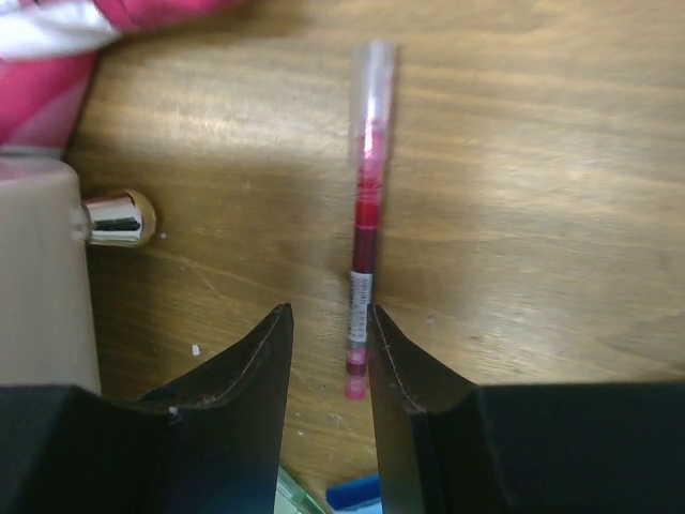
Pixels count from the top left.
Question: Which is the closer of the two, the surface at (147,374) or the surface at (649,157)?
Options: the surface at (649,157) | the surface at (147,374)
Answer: the surface at (649,157)

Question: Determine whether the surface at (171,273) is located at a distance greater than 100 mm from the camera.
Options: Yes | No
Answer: Yes

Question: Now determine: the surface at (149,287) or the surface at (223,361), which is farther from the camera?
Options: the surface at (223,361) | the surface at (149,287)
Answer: the surface at (149,287)

